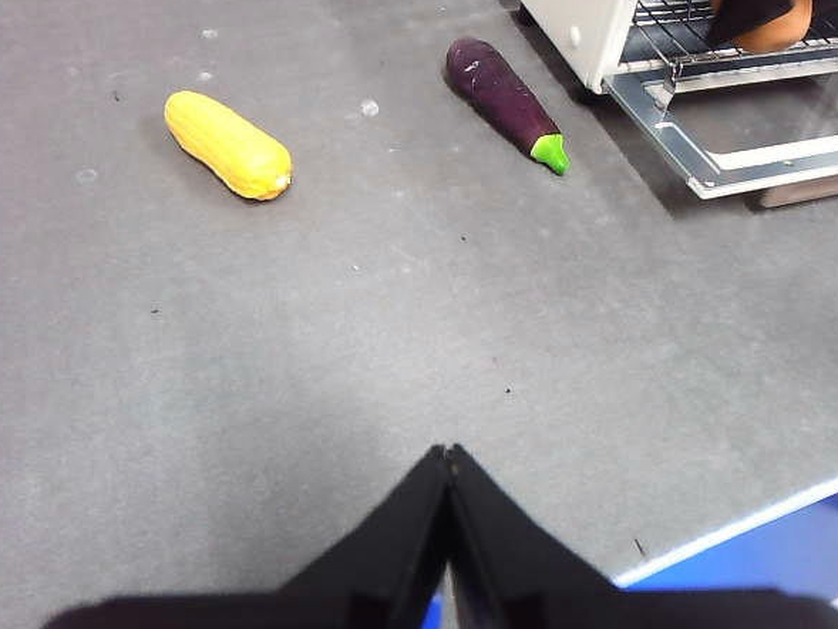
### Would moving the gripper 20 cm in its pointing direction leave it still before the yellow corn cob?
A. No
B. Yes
B. Yes

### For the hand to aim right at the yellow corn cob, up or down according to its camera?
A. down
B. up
B. up

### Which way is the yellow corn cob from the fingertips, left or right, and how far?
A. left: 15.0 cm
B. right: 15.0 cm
A. left: 15.0 cm

